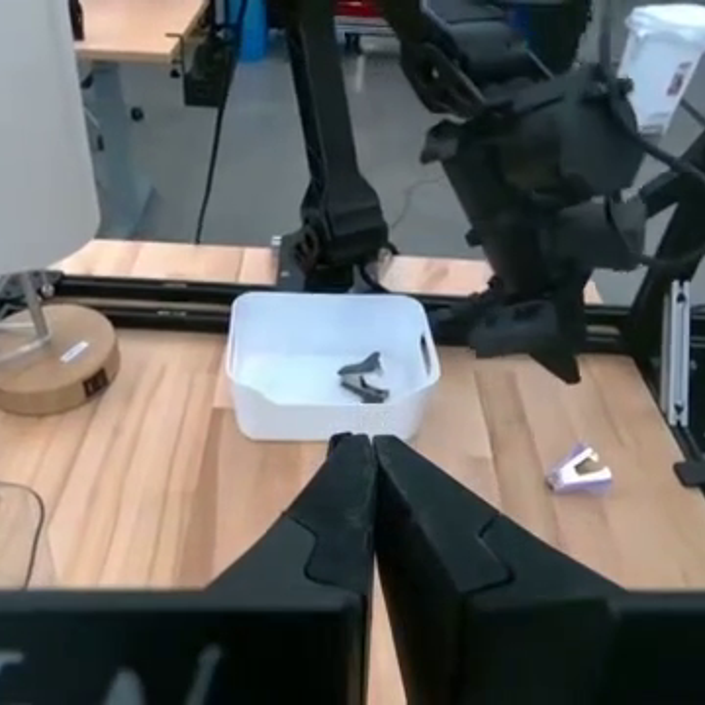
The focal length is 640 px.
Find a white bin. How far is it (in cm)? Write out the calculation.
Pixel: (302, 333)
Opposite edges: (226, 366), (437, 366)
Apparent span = 437 − 226 = 211 px
Real span ≈ 21.4 cm
Depth = focal length × real span ÷ apparent span = 640 × 21.4 ÷ 211 = 64.9 cm
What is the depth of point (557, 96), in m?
0.38
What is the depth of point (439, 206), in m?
2.81
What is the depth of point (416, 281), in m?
0.83
